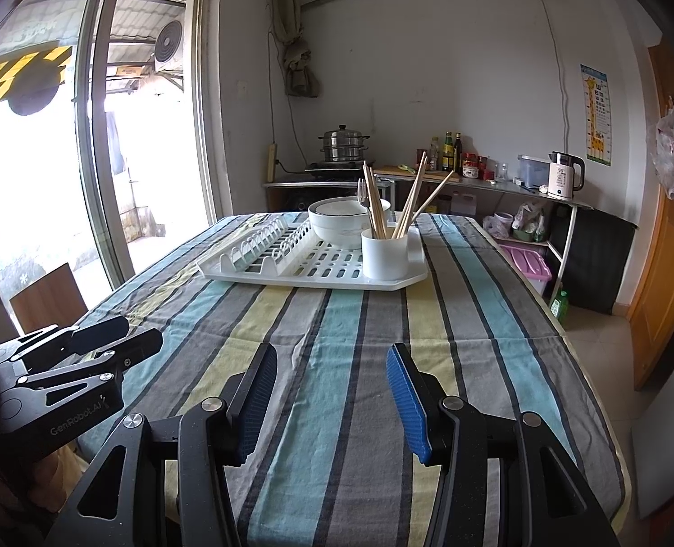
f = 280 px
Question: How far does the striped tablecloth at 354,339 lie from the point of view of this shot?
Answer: 29.6cm

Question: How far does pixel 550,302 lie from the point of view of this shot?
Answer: 121.6cm

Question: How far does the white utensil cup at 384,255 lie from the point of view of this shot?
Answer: 37.1cm

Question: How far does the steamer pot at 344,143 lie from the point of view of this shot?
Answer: 145.5cm

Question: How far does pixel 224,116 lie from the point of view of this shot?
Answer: 115.5cm

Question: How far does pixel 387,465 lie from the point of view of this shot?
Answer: 16.4cm

